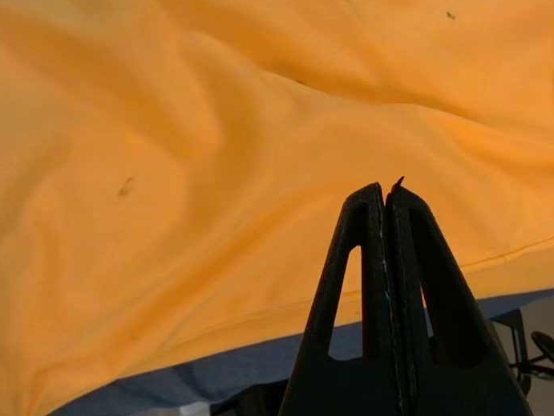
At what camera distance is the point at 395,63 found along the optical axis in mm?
203

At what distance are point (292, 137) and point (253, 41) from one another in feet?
0.117

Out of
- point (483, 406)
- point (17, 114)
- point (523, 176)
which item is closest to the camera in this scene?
point (483, 406)

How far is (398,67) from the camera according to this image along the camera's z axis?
8.02 inches

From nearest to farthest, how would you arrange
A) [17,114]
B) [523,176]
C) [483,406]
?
[483,406] < [17,114] < [523,176]

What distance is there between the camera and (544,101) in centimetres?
23.4

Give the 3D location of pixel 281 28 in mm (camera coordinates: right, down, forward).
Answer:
(2, -63, 186)

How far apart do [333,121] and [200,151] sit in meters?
0.049

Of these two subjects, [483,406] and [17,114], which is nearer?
[483,406]

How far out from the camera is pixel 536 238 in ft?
0.775

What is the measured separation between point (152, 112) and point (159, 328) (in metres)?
0.076

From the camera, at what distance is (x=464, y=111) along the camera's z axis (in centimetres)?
22.0

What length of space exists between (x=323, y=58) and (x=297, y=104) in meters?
0.022

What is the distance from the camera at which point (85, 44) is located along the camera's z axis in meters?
0.171

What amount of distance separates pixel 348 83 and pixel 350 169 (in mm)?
33

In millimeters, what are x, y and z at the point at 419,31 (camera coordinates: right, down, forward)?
(57, -70, 205)

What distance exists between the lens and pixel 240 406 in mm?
616

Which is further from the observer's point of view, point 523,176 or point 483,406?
point 523,176

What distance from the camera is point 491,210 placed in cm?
22.7

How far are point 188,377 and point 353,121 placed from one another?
0.137m

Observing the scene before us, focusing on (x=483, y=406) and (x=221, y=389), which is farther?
(x=221, y=389)

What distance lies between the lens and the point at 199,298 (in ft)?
0.640

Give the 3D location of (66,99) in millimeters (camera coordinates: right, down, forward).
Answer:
(-65, -34, 172)
